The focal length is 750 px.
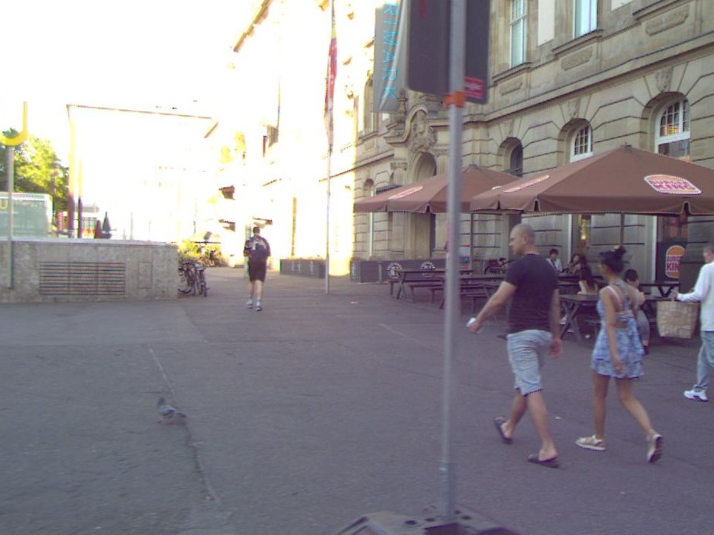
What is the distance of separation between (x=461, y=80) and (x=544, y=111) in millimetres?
20803

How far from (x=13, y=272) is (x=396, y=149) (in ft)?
58.0

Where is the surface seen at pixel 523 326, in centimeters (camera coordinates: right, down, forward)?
(124, 42, 550)

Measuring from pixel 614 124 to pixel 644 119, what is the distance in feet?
3.01

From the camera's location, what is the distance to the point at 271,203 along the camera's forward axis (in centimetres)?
4863

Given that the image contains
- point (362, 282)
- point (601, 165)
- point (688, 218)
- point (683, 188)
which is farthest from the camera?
point (362, 282)

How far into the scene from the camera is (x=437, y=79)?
3201 millimetres

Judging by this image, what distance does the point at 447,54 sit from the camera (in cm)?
313

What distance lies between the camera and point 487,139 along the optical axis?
2647 cm

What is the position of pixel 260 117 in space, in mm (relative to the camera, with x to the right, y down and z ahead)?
(-5920, -8973, 47324)

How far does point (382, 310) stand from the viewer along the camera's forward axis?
1548cm

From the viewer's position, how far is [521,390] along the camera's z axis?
5.71 metres

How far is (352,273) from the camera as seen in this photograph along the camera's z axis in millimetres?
27000

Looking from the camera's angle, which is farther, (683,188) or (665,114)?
(665,114)

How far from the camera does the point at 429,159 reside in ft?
102

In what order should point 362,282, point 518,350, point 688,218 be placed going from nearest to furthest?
point 518,350 → point 688,218 → point 362,282

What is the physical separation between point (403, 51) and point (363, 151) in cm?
3577

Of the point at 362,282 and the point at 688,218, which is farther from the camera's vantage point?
the point at 362,282

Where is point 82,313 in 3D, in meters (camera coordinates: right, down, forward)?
(-5.00, 0.81, 14.21)

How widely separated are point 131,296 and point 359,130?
928 inches

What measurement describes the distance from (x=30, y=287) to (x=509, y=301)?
15221 millimetres

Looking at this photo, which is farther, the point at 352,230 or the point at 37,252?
the point at 352,230

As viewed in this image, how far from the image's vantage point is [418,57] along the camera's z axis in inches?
122
